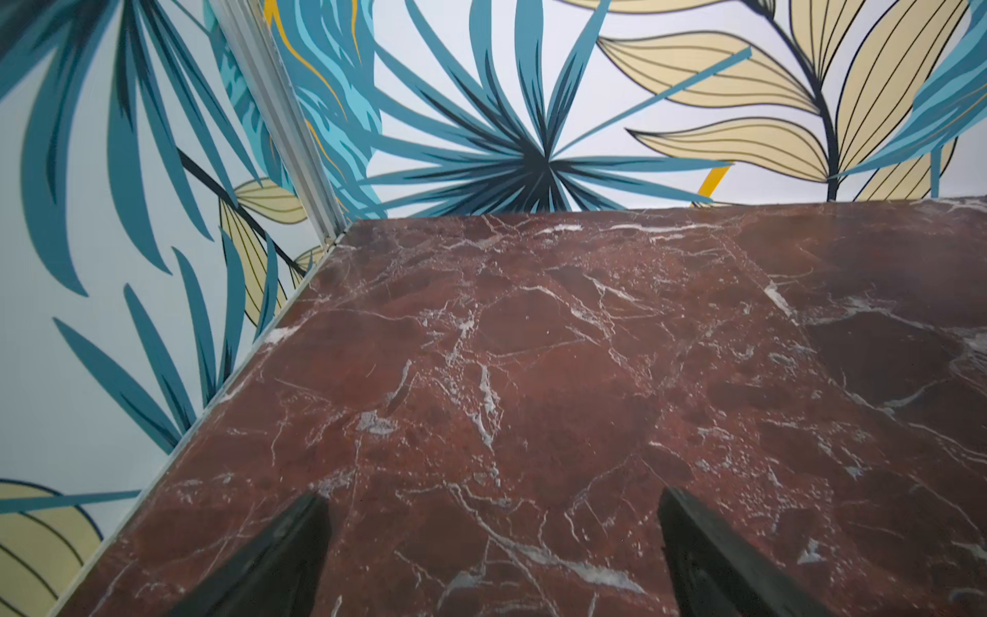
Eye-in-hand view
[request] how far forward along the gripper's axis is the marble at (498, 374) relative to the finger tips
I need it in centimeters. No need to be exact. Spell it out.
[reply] Sixteen centimetres.
